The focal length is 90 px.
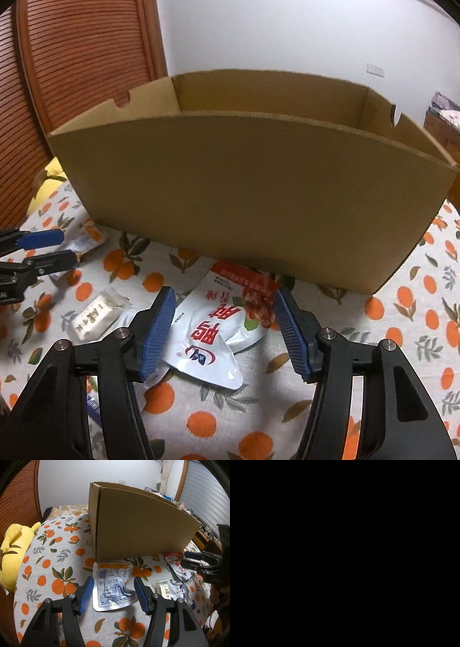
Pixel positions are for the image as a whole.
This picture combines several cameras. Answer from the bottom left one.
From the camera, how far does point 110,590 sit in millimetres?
117

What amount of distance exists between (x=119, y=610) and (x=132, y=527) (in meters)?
0.119

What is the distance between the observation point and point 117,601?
109 millimetres

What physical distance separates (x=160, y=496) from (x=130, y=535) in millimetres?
348

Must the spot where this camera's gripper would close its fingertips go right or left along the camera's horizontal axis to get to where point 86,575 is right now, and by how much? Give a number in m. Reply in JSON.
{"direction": "left", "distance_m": 0.046}

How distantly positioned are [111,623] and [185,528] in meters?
0.239

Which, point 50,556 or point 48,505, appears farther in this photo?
point 48,505

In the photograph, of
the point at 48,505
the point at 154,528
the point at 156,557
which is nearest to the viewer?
the point at 154,528

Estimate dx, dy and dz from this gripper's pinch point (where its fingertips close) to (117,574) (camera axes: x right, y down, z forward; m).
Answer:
(0.004, -0.006, 0.002)

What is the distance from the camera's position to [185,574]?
0.158m

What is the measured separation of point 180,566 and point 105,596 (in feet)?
0.612

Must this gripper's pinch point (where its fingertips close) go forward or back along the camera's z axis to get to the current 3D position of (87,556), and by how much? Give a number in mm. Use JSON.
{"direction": "forward", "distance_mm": 36}

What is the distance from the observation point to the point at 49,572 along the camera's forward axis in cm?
12.7

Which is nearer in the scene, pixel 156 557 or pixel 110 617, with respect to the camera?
pixel 110 617

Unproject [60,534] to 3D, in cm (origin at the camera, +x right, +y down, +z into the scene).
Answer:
(-14.2, -5.6, 19.7)

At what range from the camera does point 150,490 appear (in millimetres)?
1556

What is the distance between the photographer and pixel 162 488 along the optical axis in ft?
4.495

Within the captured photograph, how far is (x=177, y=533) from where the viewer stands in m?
0.157

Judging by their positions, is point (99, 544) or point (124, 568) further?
point (124, 568)

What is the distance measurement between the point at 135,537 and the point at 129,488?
0.835ft

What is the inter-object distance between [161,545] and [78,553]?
177mm

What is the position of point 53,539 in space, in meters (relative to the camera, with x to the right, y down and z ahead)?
(-0.151, -0.040, 0.181)

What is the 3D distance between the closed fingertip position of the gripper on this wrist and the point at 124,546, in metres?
0.055

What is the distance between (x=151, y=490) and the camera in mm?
1543

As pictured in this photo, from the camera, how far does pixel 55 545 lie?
169mm

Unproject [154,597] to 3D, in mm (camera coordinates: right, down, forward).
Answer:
(38, 40, 71)

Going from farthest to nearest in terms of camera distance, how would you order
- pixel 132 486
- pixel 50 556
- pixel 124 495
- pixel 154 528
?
pixel 132 486 > pixel 50 556 > pixel 154 528 > pixel 124 495
